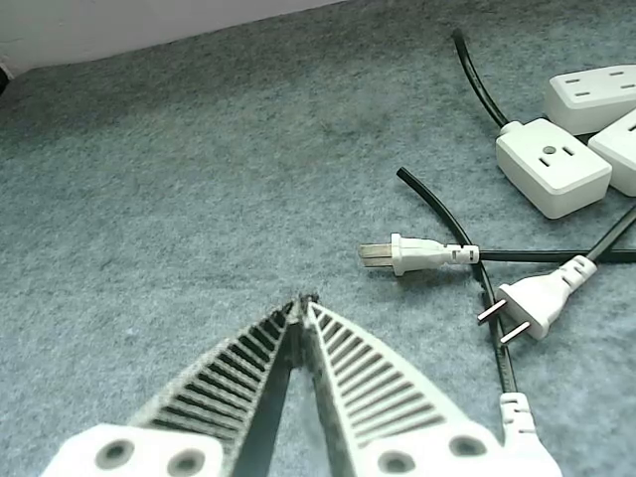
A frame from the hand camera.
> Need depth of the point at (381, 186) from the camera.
It's about 0.254 m away.
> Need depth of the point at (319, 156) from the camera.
It's about 0.286 m away.
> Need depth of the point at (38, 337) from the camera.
It's about 0.261 m away.
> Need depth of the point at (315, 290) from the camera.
It's about 0.225 m away.
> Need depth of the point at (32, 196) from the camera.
It's about 0.356 m away.
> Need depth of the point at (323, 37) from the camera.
It's about 0.375 m away.
